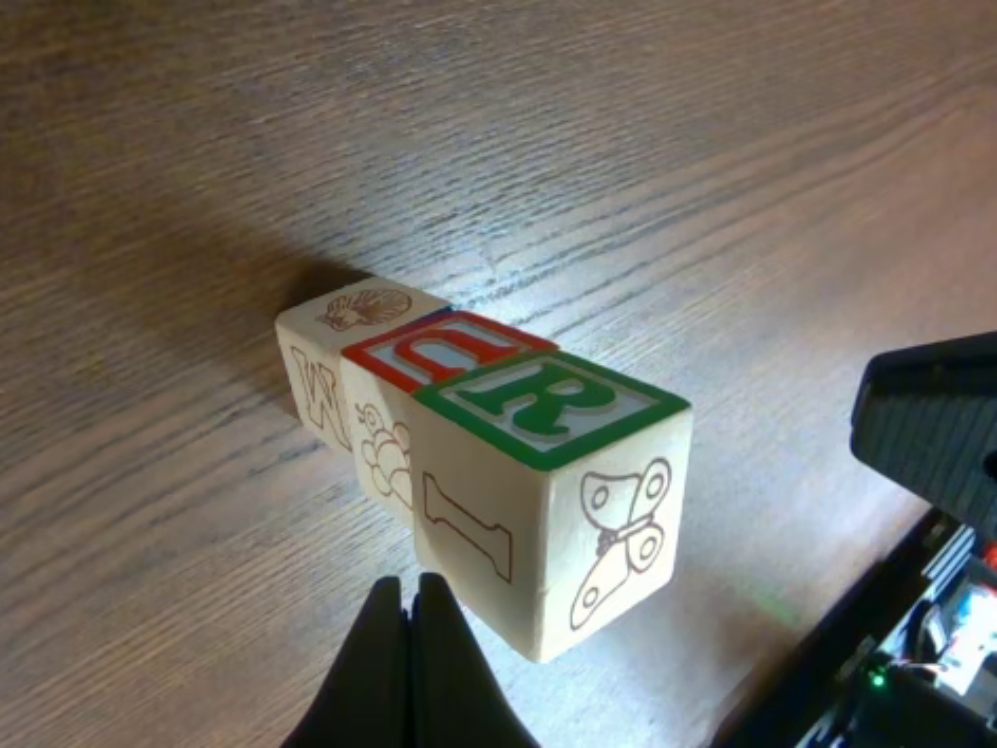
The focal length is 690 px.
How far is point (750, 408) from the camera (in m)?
0.30
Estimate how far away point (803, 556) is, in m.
0.39
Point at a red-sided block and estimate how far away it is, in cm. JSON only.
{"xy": [448, 343], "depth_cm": 12.4}
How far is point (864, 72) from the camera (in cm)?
27.0
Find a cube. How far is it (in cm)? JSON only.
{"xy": [552, 440], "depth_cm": 9.1}
